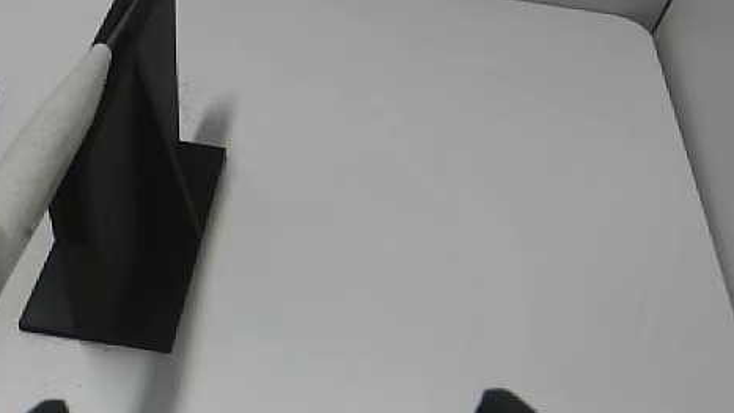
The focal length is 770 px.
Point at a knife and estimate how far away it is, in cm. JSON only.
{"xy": [32, 168], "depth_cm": 25.8}
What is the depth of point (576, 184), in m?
0.50
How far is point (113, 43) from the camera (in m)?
0.34
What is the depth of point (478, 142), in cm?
51.7
